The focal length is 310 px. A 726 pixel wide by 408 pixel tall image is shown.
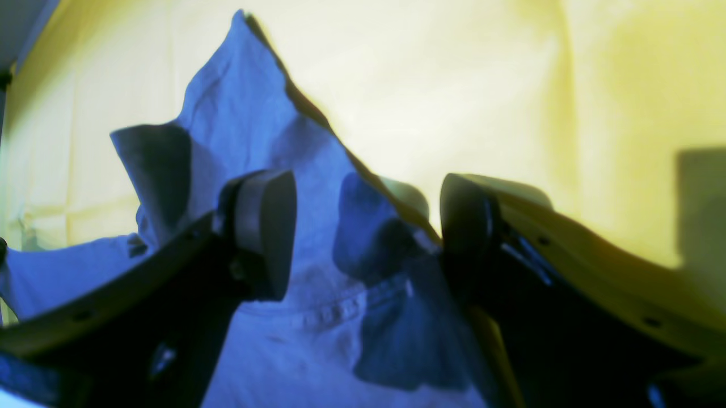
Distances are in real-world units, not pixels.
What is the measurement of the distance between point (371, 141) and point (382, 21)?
0.169 feet

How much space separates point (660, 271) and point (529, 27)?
8.6cm

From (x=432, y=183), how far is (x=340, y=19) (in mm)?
90

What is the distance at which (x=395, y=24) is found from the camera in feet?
0.429

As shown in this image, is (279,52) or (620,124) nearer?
(620,124)

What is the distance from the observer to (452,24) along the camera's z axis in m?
0.118

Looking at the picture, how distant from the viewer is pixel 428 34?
0.404 ft

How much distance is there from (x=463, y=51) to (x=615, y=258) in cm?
8.6

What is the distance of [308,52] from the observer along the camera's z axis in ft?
0.508

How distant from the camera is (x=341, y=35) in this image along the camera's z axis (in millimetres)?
145

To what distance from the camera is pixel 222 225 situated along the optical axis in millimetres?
78

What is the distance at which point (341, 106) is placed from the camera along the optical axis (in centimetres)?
14.5

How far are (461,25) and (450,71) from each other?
0.055ft

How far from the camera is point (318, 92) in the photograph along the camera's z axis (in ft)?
0.495

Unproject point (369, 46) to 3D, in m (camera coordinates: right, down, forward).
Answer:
(0.002, -0.070, 0.137)

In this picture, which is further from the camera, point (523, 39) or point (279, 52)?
point (279, 52)

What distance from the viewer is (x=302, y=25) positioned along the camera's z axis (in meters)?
0.157

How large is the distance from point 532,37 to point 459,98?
0.096 feet

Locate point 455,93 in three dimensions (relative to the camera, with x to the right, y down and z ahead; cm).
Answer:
(3.5, -4.2, 11.8)

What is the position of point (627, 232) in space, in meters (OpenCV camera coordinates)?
(0.079, 0.008, 0.092)
